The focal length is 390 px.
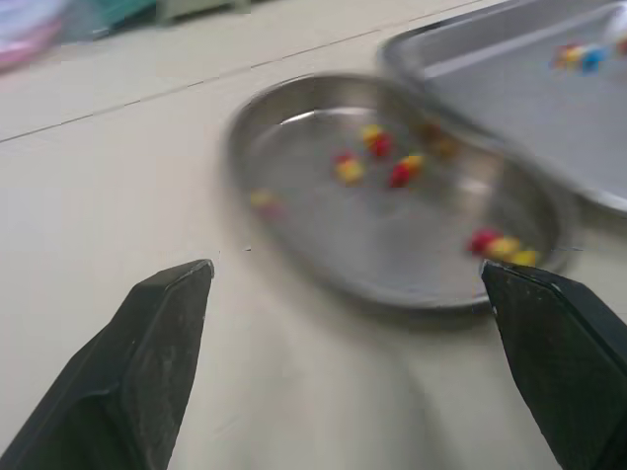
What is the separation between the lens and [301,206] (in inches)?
7.58

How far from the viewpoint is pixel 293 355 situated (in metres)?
0.139

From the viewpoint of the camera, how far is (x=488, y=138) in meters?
0.185

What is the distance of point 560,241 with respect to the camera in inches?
5.61

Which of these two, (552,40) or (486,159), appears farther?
(552,40)

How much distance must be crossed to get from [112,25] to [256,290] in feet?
1.078

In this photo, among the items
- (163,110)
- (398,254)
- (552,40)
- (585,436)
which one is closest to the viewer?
(585,436)

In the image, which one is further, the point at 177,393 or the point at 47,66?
the point at 47,66

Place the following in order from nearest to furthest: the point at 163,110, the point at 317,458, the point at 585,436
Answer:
the point at 585,436 → the point at 317,458 → the point at 163,110

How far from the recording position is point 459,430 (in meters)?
0.121

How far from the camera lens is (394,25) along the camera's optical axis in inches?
14.00

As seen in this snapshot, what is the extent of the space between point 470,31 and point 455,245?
0.657 ft

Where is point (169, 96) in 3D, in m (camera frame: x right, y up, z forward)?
(-0.106, 0.102, 0.285)

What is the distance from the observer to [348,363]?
0.447 ft

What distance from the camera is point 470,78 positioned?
27.6cm

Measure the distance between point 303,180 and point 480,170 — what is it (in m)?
0.088

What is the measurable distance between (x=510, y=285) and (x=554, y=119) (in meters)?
0.199

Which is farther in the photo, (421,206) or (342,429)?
(421,206)

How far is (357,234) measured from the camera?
179 mm

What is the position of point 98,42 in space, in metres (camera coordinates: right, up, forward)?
(-0.202, 0.180, 0.361)

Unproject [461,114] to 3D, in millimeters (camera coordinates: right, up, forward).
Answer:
(77, 63, 201)

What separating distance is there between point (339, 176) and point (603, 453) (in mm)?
164

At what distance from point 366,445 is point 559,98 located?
252 millimetres
